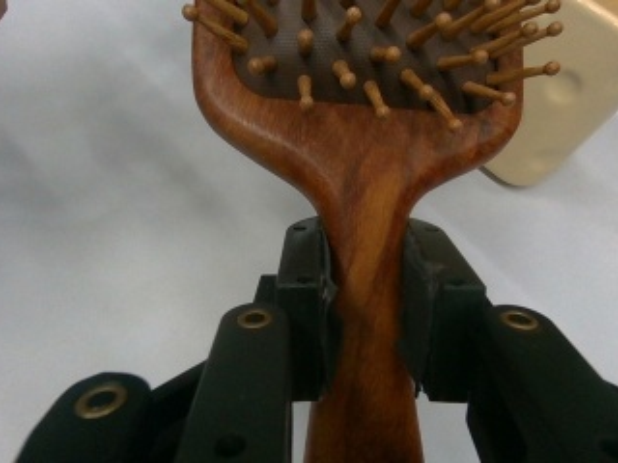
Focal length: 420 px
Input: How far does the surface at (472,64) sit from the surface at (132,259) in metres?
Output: About 0.184 m
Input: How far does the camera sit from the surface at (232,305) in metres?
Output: About 0.207 m
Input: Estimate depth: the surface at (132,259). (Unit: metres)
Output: About 0.213 m
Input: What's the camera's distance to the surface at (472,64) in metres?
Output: About 0.083 m
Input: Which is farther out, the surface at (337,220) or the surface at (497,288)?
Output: The surface at (497,288)
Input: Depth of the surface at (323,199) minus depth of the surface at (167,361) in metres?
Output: About -0.111 m
